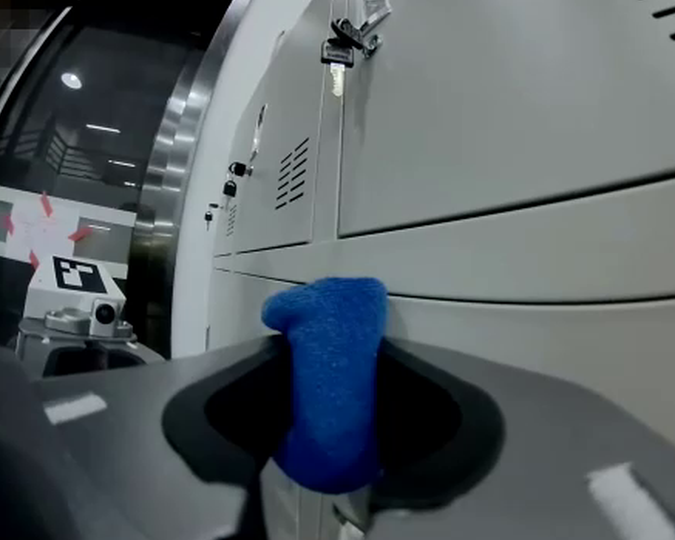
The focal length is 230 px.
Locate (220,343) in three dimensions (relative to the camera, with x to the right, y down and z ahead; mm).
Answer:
(-232, 153, 441)

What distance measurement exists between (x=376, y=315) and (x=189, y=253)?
0.689 meters

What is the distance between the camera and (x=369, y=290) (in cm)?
10.4

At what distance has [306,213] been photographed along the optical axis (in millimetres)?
185

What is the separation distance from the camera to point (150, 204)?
684mm

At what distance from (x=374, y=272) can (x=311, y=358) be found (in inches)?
2.07

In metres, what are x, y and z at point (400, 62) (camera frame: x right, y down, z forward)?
(0.041, -0.124, 0.105)

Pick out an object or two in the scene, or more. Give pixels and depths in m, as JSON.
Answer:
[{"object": "fuzzy blue cloth", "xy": [328, 374], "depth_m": 0.097}]

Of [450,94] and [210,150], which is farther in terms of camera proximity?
[210,150]

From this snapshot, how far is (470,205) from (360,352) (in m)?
0.074

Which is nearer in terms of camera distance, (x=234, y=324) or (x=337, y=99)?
(x=337, y=99)

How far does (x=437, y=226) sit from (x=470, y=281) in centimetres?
2.6

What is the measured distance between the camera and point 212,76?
60.7cm

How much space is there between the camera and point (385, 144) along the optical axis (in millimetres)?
117

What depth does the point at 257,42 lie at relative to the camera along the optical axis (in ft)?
2.173

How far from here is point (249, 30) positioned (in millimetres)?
644

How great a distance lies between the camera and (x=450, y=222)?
3.48 inches

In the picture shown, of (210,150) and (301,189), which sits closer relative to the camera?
(301,189)
